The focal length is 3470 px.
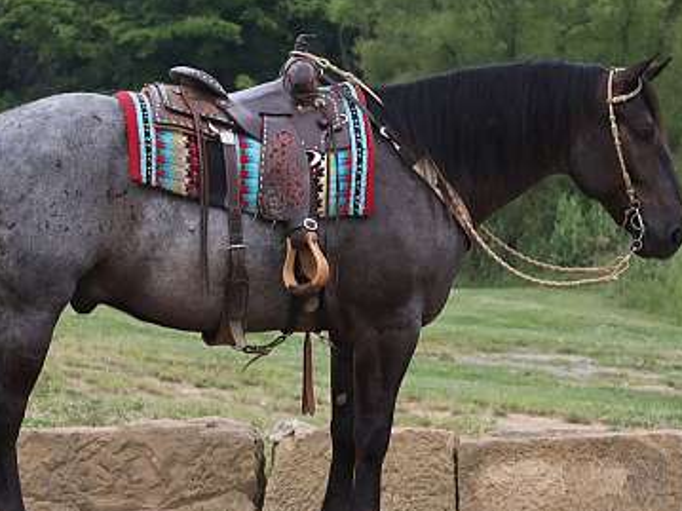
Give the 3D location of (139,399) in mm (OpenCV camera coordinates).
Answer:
(-1330, 954, 22880)

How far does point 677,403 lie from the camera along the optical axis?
25492mm

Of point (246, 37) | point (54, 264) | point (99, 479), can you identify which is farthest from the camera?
point (246, 37)

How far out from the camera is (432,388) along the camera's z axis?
25.5 metres

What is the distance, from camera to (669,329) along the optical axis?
1412 inches

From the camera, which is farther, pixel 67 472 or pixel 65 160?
pixel 67 472

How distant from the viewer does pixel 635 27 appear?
4855 centimetres

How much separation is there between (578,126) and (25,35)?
5657cm

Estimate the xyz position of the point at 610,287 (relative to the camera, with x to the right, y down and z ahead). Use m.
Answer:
(3.33, 0.40, 42.87)

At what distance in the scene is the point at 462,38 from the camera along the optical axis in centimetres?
4834

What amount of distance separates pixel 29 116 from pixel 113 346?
44.5 feet

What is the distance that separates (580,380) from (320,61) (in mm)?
13789

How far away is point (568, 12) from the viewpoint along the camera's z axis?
4864 cm

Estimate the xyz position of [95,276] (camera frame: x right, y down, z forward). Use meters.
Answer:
(-0.97, 0.08, 13.76)

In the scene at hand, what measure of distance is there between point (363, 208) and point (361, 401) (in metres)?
0.79

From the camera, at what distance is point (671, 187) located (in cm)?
1474

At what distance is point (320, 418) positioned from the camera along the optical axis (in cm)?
2258

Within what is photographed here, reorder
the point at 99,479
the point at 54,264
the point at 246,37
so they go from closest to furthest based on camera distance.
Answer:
the point at 54,264
the point at 99,479
the point at 246,37

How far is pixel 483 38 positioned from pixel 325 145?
3397cm

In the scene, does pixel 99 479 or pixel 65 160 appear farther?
pixel 99 479

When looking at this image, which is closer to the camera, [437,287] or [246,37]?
[437,287]

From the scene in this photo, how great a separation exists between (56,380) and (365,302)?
9.84 metres

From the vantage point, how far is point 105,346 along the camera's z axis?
27.0 m
